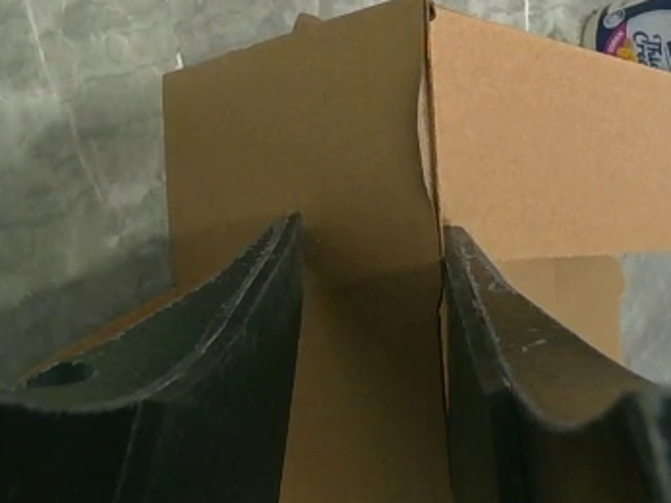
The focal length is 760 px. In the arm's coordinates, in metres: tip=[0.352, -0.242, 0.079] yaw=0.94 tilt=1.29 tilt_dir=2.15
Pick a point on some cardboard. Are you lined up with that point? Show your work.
Cardboard: pixel (397, 120)
Going straight down, the gripper lands at: (371, 239)
Error right in the picture: about -0.008 m (measured parallel to the ground, though from here the point appears right of the landing spot)
Error up in the picture: about 0.020 m
Picture right, in the arm's axes = (cos(yaw), sin(yaw)) = (cos(0.94), sin(0.94)) = (0.590, 0.808)
Picture up, in the arm's axes = (-sin(yaw), cos(yaw)) = (-0.808, 0.590)
Move = error right * picture right + error up * picture up = -0.008 * (0.590, 0.808) + 0.020 * (-0.808, 0.590) = (-0.021, 0.005) m
New position = tip + move = (0.352, -0.242) + (-0.021, 0.005) = (0.331, -0.237) m
Distance to move = sqrt((-0.021)^2 + 0.005^2) = 0.022 m
Lined up (within 0.02 m)? 0.022 >= 0.02, so no
